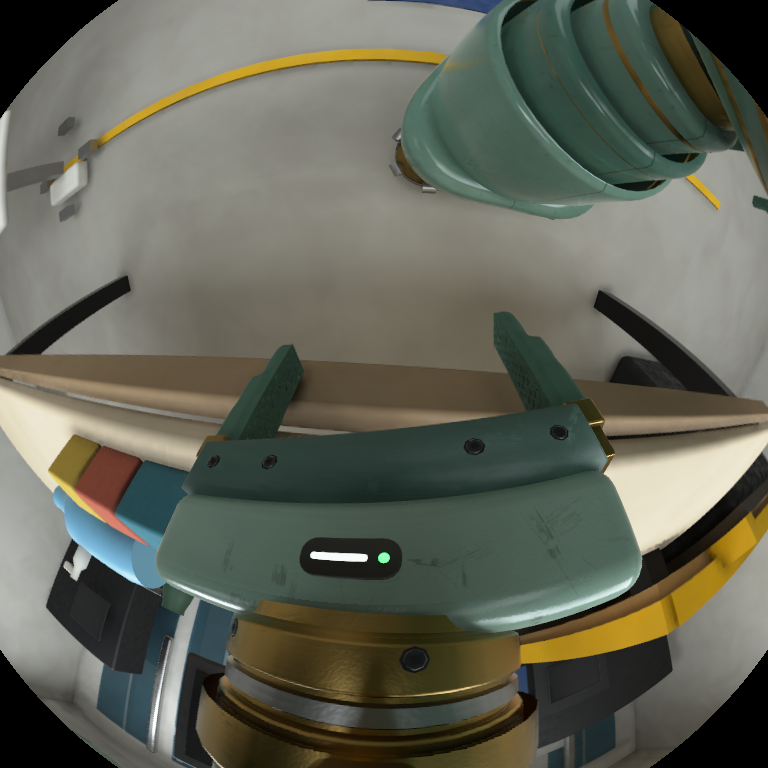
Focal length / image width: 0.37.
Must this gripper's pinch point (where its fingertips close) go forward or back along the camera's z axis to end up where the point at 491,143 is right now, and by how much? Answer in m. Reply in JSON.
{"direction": "forward", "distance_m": 0.099}

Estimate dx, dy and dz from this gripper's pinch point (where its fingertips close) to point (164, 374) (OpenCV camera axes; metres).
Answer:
(-0.166, 0.016, 0.012)

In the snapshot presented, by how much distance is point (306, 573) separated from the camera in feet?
0.14

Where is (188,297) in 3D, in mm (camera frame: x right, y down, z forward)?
(-717, -317, 825)

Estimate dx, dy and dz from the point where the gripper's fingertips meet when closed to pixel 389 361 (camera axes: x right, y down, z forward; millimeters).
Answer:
(15, -55, 822)

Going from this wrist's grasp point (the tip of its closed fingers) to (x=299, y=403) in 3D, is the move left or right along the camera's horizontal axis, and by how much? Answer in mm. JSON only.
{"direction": "left", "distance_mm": 51}

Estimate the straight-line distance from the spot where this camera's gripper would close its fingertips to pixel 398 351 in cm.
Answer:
80.3

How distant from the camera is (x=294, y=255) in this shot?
757 millimetres

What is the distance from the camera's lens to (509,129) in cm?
20.0

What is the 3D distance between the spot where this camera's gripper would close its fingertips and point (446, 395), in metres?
0.04

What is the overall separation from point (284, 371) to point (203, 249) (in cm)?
91.4

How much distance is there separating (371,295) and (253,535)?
2.758 ft

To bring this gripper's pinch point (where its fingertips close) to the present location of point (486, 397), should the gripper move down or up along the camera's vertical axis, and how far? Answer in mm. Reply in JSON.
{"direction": "down", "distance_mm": 31}

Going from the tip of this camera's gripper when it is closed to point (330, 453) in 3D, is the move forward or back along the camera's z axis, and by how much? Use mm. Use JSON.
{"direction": "back", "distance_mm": 85}

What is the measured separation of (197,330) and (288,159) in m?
0.70

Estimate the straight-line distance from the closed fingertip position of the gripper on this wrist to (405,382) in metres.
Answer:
0.03

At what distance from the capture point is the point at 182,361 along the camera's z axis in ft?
0.58

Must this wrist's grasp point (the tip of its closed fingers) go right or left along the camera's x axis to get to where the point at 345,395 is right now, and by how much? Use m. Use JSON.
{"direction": "left", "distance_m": 0.026}

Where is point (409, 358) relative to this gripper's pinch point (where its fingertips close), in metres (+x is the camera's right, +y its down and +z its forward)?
(0.083, -0.065, 0.812)

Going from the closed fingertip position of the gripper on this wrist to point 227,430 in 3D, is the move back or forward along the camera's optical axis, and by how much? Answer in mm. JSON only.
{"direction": "back", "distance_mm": 51}
